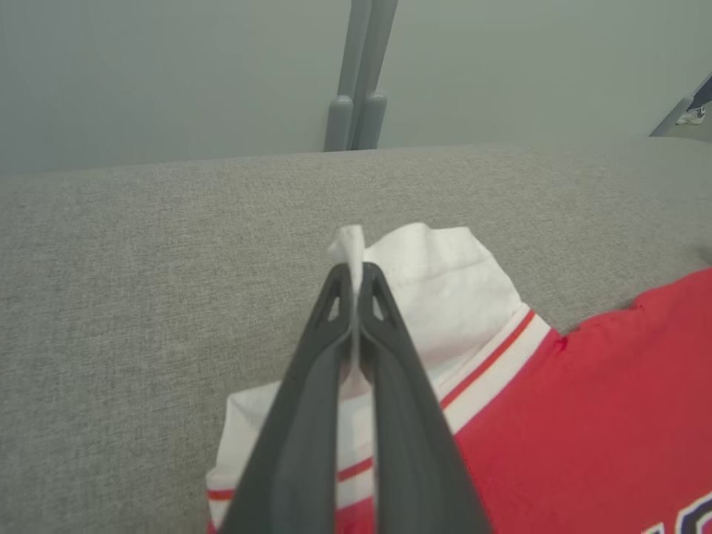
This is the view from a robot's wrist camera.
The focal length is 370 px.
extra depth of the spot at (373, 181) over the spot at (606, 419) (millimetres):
72
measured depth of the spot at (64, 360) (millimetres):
132
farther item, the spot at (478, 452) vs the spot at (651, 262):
spot at (651, 262)
